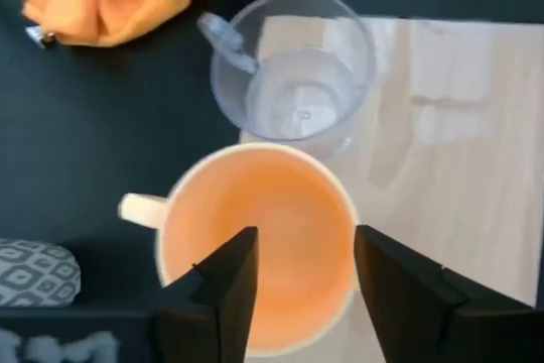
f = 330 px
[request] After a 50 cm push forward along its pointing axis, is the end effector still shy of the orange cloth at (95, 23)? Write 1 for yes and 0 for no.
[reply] 0
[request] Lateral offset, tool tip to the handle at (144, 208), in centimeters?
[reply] 7.3 cm left or so.
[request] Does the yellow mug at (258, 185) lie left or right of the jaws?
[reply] Confirmed: left.
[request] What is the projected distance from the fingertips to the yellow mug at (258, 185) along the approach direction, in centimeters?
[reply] Approximately 5.5 cm.
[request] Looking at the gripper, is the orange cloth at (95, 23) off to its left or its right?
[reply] It's left for the orange cloth at (95, 23).
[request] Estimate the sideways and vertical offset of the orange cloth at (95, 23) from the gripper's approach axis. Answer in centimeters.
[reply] It's 17.9 cm left and 9.0 cm up in the gripper's frame.
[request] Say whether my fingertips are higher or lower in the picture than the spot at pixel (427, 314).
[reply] In the picture, the fingertips appear higher than the spot at pixel (427, 314).
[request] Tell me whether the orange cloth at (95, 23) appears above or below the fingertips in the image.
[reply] The orange cloth at (95, 23) appears above the fingertips in the image.
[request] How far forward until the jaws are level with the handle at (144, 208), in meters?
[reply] 0.049 m more.
